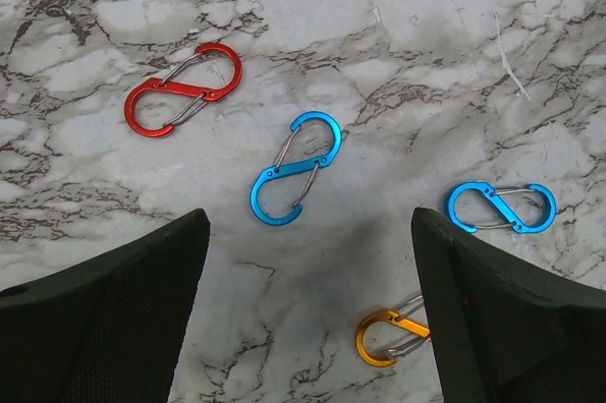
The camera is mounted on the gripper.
Q: If the red clip at (x=202, y=94) slides left in the image, does the sideways gap between it and the blue clip at (x=311, y=165) get smaller?
A: no
Q: Turn this picture through a half turn: is the red clip at (x=202, y=94) then on the left or right of it?
A: right
